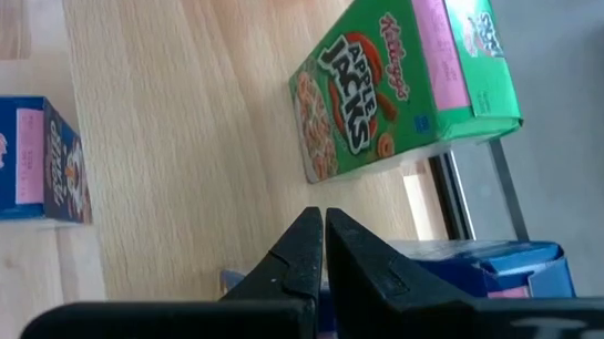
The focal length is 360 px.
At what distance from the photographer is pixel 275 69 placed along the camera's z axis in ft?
0.78

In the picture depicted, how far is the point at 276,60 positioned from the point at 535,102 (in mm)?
1869

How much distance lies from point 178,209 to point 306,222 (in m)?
0.13

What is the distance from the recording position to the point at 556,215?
5.418 feet

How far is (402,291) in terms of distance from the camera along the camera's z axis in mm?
62

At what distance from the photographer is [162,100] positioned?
209mm

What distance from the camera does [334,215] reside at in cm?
10.1

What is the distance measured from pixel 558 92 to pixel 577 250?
752 mm

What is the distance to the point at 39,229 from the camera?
295 millimetres

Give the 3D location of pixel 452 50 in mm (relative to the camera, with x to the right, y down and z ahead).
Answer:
(51, -41, 124)

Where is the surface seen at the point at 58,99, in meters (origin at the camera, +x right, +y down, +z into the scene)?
(-0.219, -0.063, 0.319)

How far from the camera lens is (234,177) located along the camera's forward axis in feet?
0.70

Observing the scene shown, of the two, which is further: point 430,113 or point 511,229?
point 511,229

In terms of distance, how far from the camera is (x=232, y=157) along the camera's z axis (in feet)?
0.71

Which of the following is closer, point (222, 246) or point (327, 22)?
point (222, 246)

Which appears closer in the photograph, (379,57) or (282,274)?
(282,274)

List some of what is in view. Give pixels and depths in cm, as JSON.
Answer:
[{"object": "blue boxes", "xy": [485, 266], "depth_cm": 11.8}]

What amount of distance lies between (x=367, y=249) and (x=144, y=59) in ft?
0.61
